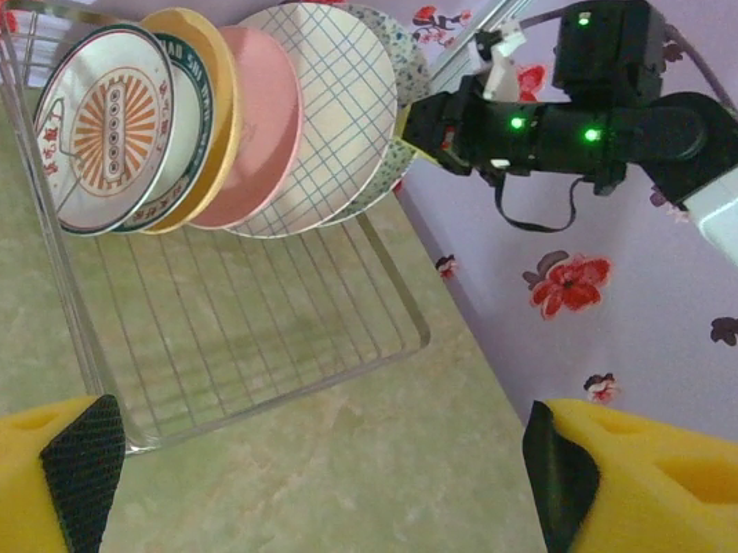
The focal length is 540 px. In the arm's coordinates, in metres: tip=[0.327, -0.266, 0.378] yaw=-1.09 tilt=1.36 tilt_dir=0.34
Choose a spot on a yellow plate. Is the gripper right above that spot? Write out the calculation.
Yellow plate: pixel (182, 22)
Going straight down, the gripper lands: below the image
Offset right in the image: about -0.043 m
Offset up in the image: about 0.399 m
Image right, in the arm's axes = (cos(yaw), sin(yaw)) = (cos(-1.09), sin(-1.09)) = (0.462, -0.887)
Image up, in the arm's axes = (-sin(yaw), cos(yaw)) = (0.887, 0.462)
Move = offset right * image right + offset up * image up = -0.043 * (0.462, -0.887) + 0.399 * (0.887, 0.462) = (0.334, 0.222) m
New position = tip + move = (0.327, -0.266) + (0.334, 0.222) = (0.661, -0.044) m
Length of the move = sqrt(0.334^2 + 0.222^2) = 0.401 m
Lined up (within 0.02 m)? 0.401 >= 0.02, so no
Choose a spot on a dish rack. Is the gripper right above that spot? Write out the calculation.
Dish rack: pixel (206, 328)
Going straight down, the gripper lands: below the image
Offset right in the image: about 0.099 m
Offset up in the image: about 0.253 m
Image right, in the arm's axes = (cos(yaw), sin(yaw)) = (cos(-1.09), sin(-1.09)) = (0.462, -0.887)
Image up, in the arm's axes = (-sin(yaw), cos(yaw)) = (0.887, 0.462)
Move = offset right * image right + offset up * image up = 0.099 * (0.462, -0.887) + 0.253 * (0.887, 0.462) = (0.270, 0.029) m
New position = tip + move = (0.327, -0.266) + (0.270, 0.029) = (0.597, -0.237) m
Length of the move = sqrt(0.270^2 + 0.029^2) = 0.272 m
Lined up (within 0.02 m)? 0.272 >= 0.02, so no
